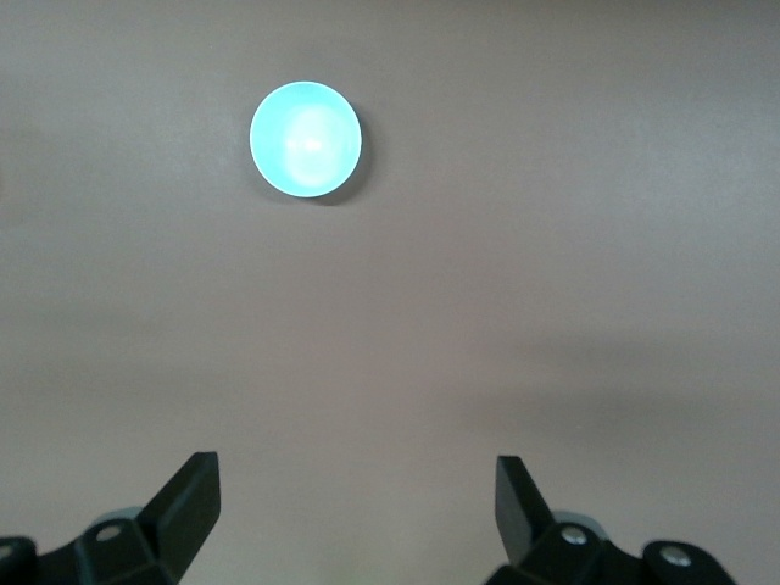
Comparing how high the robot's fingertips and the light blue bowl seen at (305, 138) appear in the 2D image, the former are lower.
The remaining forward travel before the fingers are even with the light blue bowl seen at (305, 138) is 396 millimeters.
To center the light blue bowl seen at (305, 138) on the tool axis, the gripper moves 85 millimeters to the left and 193 millimeters up.
